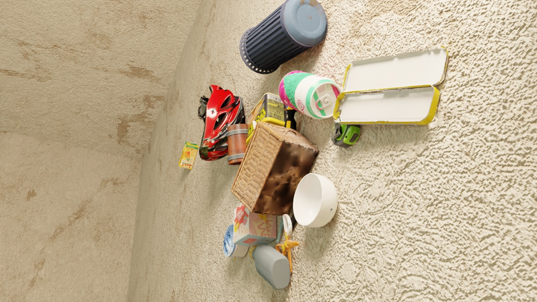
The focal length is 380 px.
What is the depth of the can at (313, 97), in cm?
85.1
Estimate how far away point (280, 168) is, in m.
0.818
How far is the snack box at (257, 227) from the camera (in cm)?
96.2
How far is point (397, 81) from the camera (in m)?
0.644
